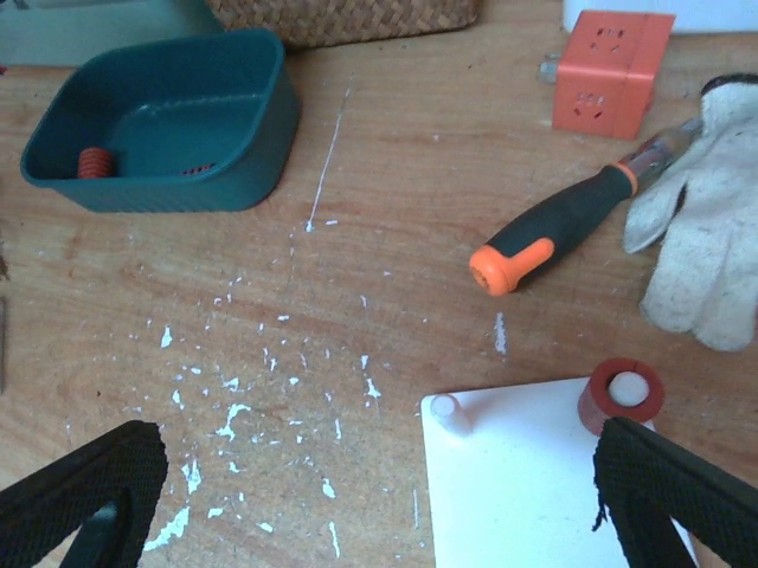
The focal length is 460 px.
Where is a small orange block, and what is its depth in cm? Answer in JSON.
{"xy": [609, 64], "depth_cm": 28.9}
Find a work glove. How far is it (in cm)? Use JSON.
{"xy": [701, 292], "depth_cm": 25.3}
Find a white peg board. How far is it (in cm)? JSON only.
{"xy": [512, 485], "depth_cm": 24.1}
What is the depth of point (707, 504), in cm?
6.3
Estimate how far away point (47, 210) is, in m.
0.474
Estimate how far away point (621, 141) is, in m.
0.330
